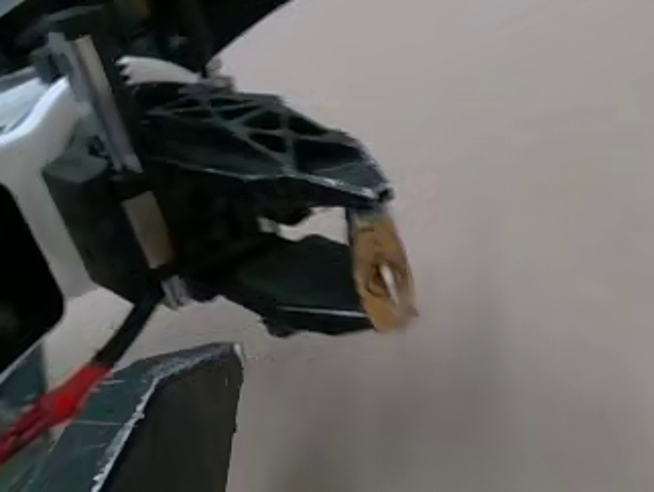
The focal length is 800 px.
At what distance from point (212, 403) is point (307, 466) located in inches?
7.31

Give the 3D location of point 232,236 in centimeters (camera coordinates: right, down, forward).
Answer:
(-2.4, -0.2, 21.5)

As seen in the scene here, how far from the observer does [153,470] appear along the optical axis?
0.072 meters

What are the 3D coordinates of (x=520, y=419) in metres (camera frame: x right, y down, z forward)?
(0.059, 0.052, 0.236)

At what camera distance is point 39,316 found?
0.213 m

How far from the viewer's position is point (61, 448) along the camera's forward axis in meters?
0.069

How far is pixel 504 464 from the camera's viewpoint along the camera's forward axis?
22.7 centimetres

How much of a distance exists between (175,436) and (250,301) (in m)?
0.131

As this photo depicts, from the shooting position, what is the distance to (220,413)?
9.5cm

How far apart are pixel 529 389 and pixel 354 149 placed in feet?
0.371

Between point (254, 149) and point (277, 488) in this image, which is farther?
point (277, 488)

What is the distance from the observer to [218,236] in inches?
8.44

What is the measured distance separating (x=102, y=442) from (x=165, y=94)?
15.9 cm

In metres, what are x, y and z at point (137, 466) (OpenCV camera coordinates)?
(-0.016, 0.019, 0.069)

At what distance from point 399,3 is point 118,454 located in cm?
50.5

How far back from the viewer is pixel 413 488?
0.781 feet

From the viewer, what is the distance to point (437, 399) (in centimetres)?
26.1

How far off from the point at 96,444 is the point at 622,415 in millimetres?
183

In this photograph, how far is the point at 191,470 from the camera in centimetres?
8.2
